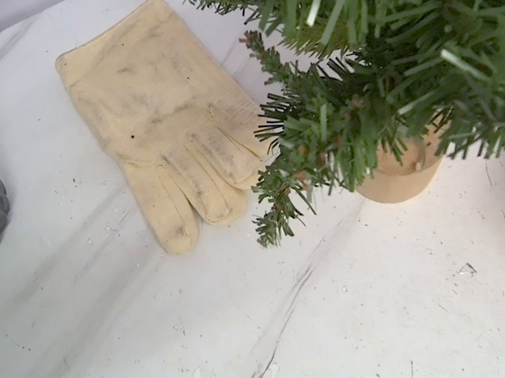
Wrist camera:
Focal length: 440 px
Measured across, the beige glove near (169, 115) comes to 13 cm.
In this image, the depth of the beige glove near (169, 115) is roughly 41 cm.
